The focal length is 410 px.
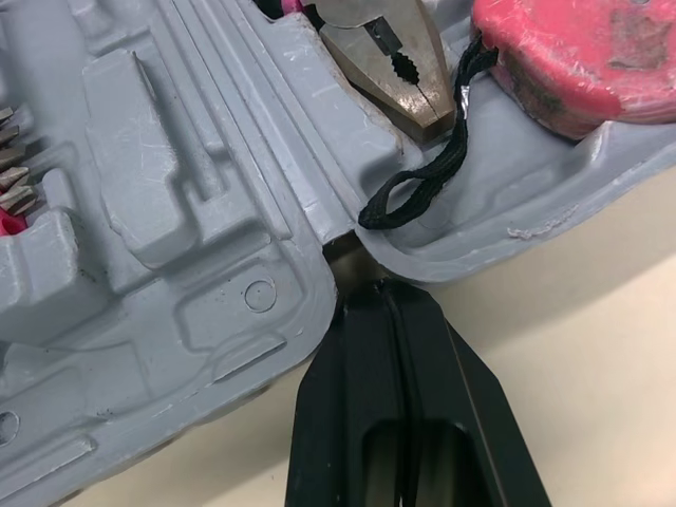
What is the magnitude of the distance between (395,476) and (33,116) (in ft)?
0.453

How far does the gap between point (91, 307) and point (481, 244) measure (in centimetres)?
8.9

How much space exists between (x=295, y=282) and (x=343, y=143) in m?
0.035

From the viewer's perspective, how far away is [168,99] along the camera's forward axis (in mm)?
118

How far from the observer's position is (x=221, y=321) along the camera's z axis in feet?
0.325

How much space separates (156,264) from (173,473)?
48 mm

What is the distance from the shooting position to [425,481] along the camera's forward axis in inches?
2.42

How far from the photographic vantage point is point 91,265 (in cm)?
10.0

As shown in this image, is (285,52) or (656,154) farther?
(285,52)

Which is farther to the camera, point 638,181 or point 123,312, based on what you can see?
point 123,312

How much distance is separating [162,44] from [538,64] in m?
0.099

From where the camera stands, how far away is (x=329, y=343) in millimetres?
79

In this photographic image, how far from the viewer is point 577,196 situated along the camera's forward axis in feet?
0.273

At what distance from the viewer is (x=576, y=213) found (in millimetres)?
80

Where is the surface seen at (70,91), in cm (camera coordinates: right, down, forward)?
(-8.3, -4.9, 12.6)

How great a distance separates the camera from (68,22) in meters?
0.137

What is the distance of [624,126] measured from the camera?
8.9 cm

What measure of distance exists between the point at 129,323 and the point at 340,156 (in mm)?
65

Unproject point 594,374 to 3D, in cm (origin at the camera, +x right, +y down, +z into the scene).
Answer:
(5.5, 2.7, 9.1)

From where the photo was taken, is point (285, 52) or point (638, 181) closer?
point (638, 181)

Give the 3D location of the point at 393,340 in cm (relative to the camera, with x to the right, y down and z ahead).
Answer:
(0.9, 1.5, 7.4)
